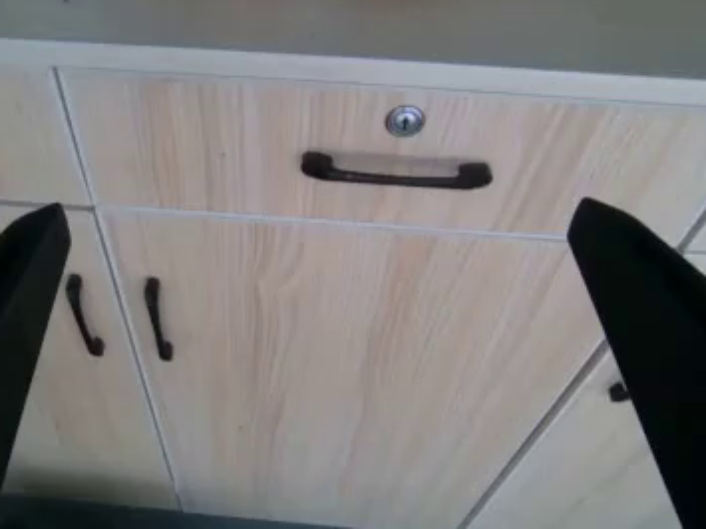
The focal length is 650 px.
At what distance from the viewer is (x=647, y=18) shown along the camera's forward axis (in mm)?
395

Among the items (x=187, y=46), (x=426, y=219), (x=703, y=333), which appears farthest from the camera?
(x=426, y=219)

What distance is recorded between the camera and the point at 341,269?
50.1cm

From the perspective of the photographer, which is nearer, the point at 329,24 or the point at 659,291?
the point at 659,291

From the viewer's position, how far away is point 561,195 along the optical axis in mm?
447

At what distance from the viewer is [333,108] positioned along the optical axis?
37.3cm

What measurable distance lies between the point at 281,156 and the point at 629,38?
0.210 meters

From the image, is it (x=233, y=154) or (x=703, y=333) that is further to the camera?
(x=233, y=154)

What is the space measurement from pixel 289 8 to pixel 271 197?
12.4cm

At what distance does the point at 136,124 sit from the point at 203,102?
0.047 m

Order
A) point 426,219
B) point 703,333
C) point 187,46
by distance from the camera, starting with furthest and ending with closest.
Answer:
point 426,219 → point 187,46 → point 703,333

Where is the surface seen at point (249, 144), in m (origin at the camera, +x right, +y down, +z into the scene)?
(-0.064, -0.074, 0.392)

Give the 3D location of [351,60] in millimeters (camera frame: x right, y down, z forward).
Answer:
(-2, -109, 346)

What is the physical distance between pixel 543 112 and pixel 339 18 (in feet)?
0.430

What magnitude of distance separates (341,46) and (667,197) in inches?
9.84

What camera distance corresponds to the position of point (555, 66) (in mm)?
362

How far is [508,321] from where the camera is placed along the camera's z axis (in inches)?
22.59

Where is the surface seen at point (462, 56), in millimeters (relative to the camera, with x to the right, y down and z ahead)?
(58, -113, 357)

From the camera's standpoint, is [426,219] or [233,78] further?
[426,219]

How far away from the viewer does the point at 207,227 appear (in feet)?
1.499

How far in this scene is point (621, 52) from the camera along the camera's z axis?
0.375 m

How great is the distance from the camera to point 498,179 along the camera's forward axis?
1.411ft

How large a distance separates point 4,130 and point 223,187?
0.469ft
